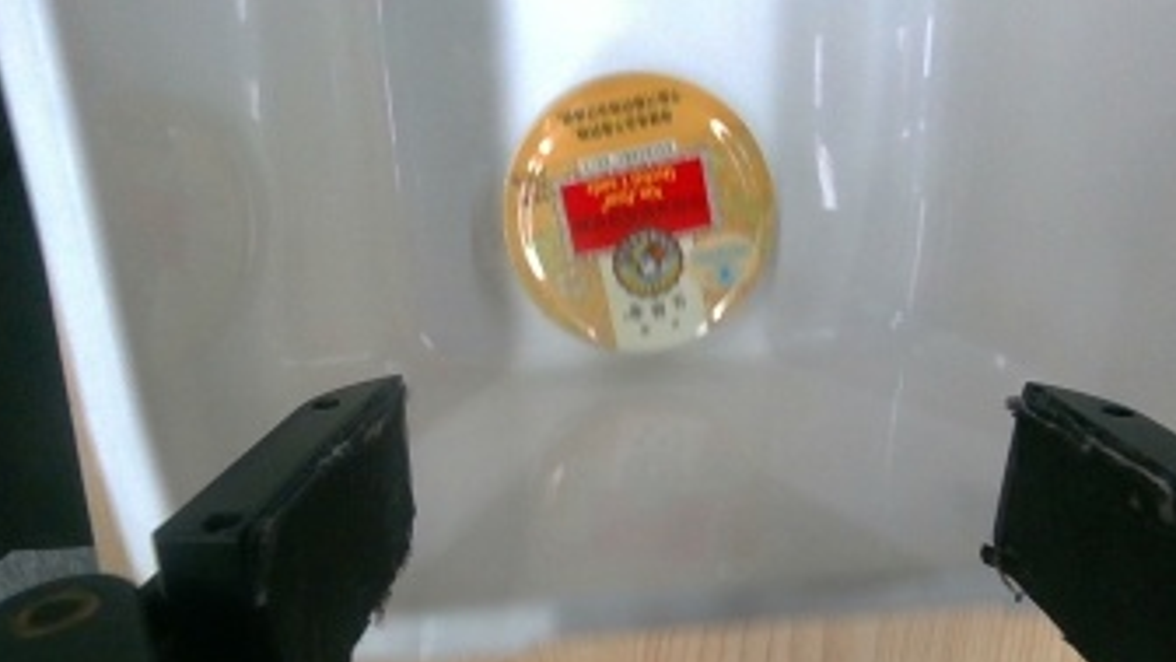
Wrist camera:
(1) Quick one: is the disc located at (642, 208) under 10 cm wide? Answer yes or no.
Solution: Yes
